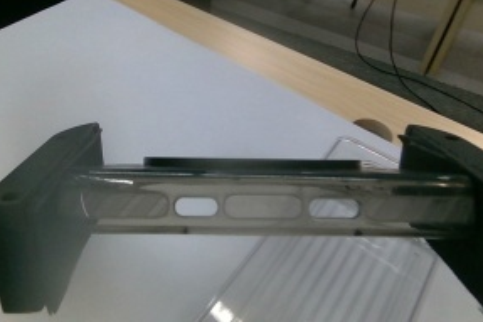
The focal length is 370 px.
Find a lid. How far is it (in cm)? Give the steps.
Location: (256, 204)
Endpoints: (64, 199), (473, 203)
Size in the image = sqrt((473 - 64)^2 + (203 - 199)^2) = 409 px
Actual size: about 8.3 cm
Distance = focal length * actual size / size in the image = 370 * 8.3 / 409 = 7.5 cm
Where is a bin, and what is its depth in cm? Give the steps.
Location: (332, 275)
Endpoints: (228, 279), (428, 279)
Size in the image = 428 - 228 = 200 px
Actual size: about 16.2 cm
Distance = focal length * actual size / size in the image = 370 * 16.2 / 200 = 30.0 cm
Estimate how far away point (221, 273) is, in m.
0.304
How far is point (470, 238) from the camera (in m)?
0.075
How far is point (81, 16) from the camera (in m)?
0.608
